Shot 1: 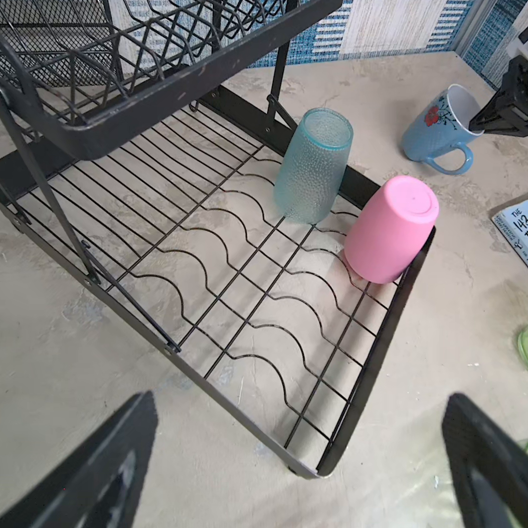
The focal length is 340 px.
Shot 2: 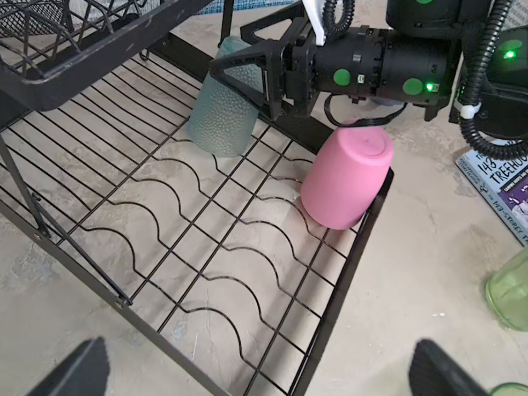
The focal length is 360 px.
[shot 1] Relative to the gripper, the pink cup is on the right.
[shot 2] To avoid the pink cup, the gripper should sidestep left.
